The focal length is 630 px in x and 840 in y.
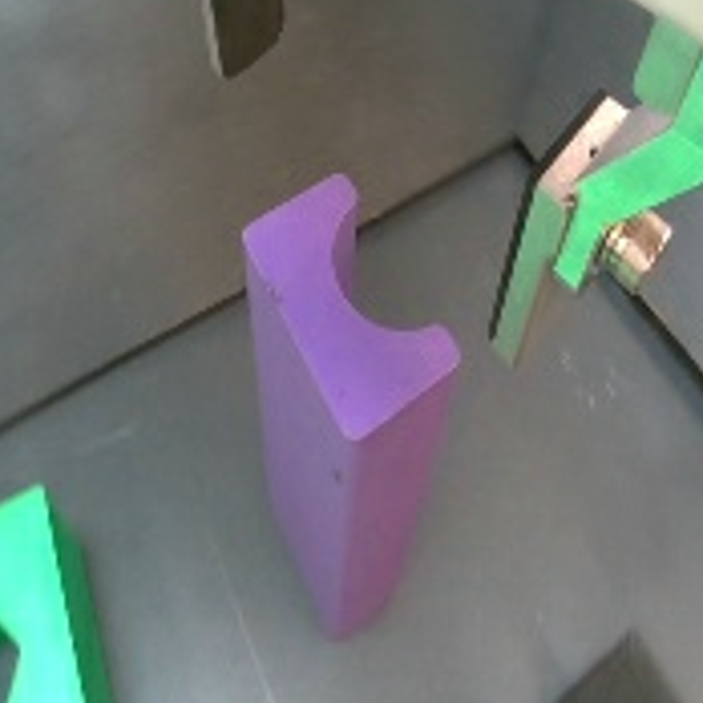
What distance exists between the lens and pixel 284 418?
0.206 m

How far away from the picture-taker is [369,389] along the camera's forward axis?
159mm

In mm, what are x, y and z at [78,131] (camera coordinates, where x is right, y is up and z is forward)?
(-131, 80, 295)

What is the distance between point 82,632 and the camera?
0.245 meters

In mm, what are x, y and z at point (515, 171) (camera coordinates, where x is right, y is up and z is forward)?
(104, 86, 398)

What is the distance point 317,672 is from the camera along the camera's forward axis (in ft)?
0.901

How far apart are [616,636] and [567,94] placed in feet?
0.768

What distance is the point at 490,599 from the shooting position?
0.291 metres

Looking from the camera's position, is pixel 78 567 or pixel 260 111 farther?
pixel 260 111

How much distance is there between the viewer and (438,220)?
0.379 metres

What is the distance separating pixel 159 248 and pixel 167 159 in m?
0.034

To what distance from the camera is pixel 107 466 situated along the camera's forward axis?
306 mm

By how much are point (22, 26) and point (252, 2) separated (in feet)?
0.621

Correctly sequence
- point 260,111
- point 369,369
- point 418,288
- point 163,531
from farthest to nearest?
point 418,288 → point 260,111 → point 163,531 → point 369,369

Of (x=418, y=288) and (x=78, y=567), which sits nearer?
(x=78, y=567)

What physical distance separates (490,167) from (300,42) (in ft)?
0.457

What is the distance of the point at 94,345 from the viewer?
0.316m

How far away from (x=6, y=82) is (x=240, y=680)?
0.742ft

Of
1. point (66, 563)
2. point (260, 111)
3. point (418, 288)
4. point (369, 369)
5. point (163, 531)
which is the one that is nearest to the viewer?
point (369, 369)

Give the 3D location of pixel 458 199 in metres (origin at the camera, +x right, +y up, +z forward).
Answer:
(0.066, 0.070, 0.387)

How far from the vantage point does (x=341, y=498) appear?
0.587 ft

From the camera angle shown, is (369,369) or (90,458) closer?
(369,369)

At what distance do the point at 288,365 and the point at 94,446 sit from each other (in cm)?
17.3
